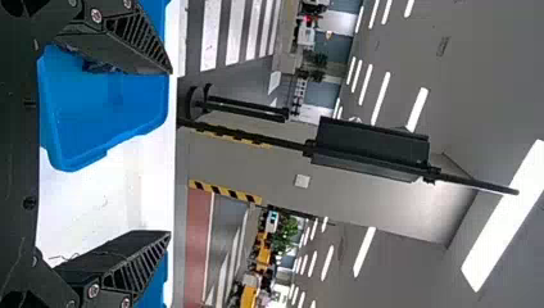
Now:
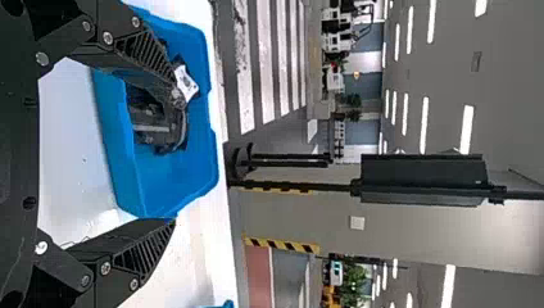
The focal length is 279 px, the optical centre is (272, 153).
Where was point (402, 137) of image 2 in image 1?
[357, 106]
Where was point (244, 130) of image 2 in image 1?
[204, 67]
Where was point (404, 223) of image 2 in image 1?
[344, 188]
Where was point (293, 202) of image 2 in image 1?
[244, 152]
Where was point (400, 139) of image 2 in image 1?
[356, 108]
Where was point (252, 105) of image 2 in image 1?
[216, 41]
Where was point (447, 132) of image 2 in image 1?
[399, 110]
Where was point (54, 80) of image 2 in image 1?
out of view
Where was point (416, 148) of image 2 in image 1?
[368, 119]
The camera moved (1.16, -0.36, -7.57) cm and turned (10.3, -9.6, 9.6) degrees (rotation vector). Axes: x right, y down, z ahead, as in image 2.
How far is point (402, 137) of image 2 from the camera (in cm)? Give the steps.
Same point in image 1: (357, 106)
Lens distortion: small
With the camera's turn undone = (357, 106) rotated by (-10.3, 9.6, -9.6) degrees = (404, 137)
Parallax in x = 404 - 402 = 2 px, too small to triangulate
Depth ≈ 784.6 cm
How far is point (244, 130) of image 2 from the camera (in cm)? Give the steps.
Same point in image 1: (204, 67)
Lens distortion: small
With the camera's turn undone = (204, 67) rotated by (-10.3, 9.6, -9.6) degrees = (245, 129)
Parallax in x = 245 - 244 = 1 px, too small to triangulate
Depth ≈ 297.1 cm
